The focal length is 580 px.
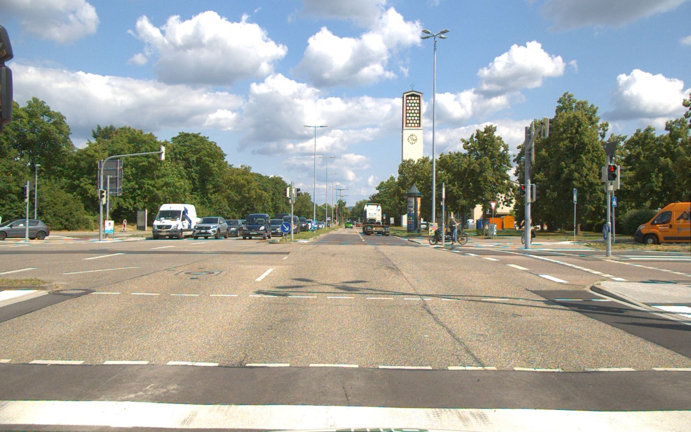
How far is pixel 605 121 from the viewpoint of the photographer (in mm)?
56862

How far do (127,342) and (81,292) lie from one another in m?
4.46

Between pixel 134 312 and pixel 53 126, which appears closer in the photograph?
pixel 134 312

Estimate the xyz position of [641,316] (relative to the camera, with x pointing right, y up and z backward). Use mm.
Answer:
(4409, -1511, -8827)

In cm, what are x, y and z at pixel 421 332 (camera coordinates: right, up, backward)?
(93, -150, -763)

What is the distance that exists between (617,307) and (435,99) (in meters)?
33.2

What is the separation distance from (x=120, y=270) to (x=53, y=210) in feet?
149

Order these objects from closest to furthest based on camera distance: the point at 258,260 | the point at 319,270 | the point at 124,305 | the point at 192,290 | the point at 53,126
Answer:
the point at 124,305 < the point at 192,290 < the point at 319,270 < the point at 258,260 < the point at 53,126

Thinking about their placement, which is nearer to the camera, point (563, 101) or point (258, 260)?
point (258, 260)

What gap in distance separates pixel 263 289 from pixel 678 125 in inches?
1963

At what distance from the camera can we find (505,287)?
1211cm

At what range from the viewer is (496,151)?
53.5 m

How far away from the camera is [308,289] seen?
11.4 metres

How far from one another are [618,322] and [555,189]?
175 feet

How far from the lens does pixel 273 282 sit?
40.9ft

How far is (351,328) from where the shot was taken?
25.5ft

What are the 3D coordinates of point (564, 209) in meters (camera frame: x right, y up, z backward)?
(20.10, 0.25, -54.84)

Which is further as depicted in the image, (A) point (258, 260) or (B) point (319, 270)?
(A) point (258, 260)

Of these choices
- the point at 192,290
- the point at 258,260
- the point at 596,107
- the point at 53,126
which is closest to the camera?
the point at 192,290

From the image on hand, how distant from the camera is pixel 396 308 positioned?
30.7 feet

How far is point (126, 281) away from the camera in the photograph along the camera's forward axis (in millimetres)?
12258

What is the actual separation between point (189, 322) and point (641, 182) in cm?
5184

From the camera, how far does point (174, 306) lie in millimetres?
9151
